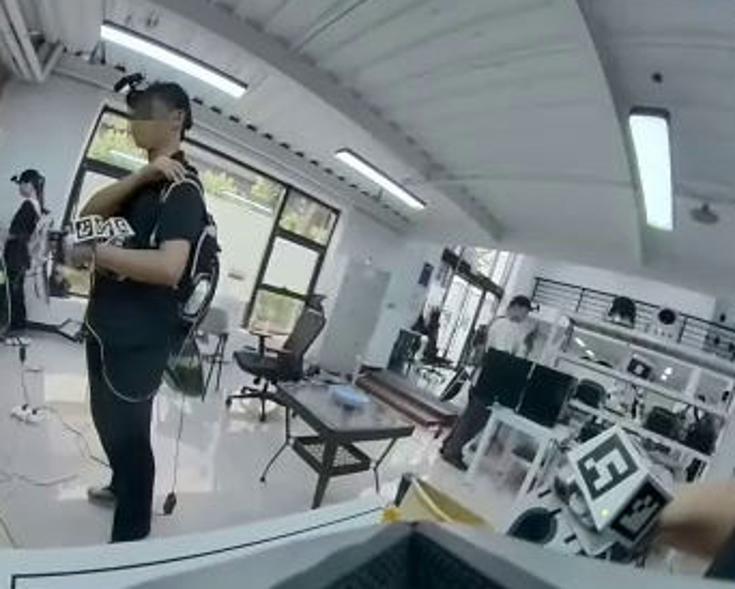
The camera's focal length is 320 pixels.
Q: Is the spot at pixel [521, 153] in excess of 1.1 m from the lens? (Y/N)
A: Y
Q: How far are the spot at pixel [265, 155] and the spot at pixel [213, 205] from each other?
A: The actual distance between the spot at pixel [265, 155] and the spot at pixel [213, 205] is close to 0.86 m.
Q: The spot at pixel [663, 151] vs the spot at pixel [265, 155]: is the first one farther from the camera? (Y/N)
A: N
Q: What is the depth value of the spot at pixel [233, 162]?
A: The spot at pixel [233, 162] has a depth from the camera of 4.03 m.
Q: distance from camera to the spot at pixel [233, 491]?
A: The spot at pixel [233, 491] has a depth from the camera of 1.60 m.
Q: So how far away from us is the spot at pixel [213, 205] in this picture?
A: The spot at pixel [213, 205] sits 3.98 m from the camera.
Q: camera to the spot at pixel [587, 286] distance pls
A: The spot at pixel [587, 286] has a depth from the camera of 4.48 m.
